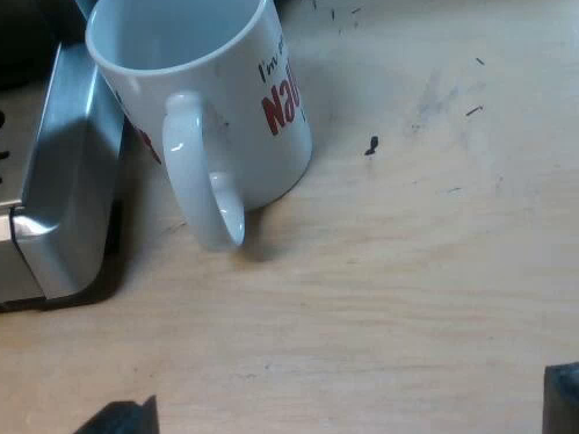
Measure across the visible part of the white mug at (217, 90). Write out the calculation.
Physical size ≈ 7.5 cm
Edges: (142, 134), (287, 50)
Size in the image = √((287 − 142)² + (134 − 50)²) = 168 px
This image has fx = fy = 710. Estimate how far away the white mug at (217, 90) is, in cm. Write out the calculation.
Depth = focal length × physical size / size in the image = 710 × 7.5 / 168 = 31.7 cm
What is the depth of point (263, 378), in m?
0.308
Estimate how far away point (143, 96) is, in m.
0.293
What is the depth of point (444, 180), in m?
0.348
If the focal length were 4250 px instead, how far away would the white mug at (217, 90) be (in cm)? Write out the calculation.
Depth = focal length × physical size / size in the image = 4250 × 7.5 / 168 = 189.7 cm
